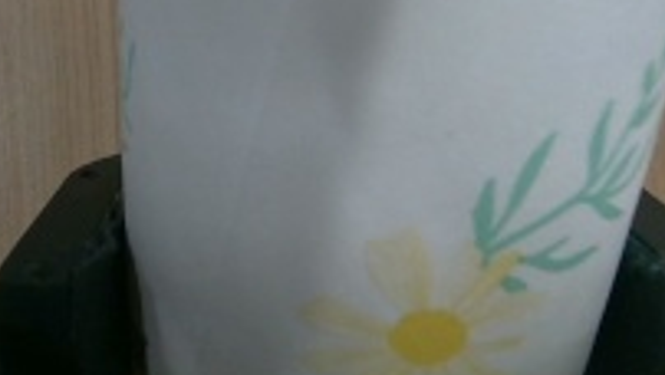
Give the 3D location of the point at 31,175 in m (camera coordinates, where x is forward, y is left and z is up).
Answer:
(0.159, 0.069, 0.003)

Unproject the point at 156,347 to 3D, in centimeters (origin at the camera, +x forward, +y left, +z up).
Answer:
(6.5, 1.6, -1.5)

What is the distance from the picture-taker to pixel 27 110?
0.161 metres

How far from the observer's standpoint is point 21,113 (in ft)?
0.526

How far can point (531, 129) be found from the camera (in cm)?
5.0

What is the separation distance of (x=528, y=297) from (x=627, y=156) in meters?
0.013

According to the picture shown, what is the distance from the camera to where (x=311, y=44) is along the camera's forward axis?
0.047m

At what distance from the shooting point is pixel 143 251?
0.209 feet

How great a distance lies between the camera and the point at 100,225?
0.072 meters

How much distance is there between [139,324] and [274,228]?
0.078 ft

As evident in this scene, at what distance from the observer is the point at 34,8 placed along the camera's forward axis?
0.163 meters

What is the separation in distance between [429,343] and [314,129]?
19 millimetres

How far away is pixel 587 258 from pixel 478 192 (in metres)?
0.014

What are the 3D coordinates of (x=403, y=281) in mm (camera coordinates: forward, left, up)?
(53, -5, -7)

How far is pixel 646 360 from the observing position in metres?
0.070

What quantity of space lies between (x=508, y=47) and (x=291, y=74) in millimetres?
14

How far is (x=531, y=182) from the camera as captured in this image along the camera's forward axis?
52 mm
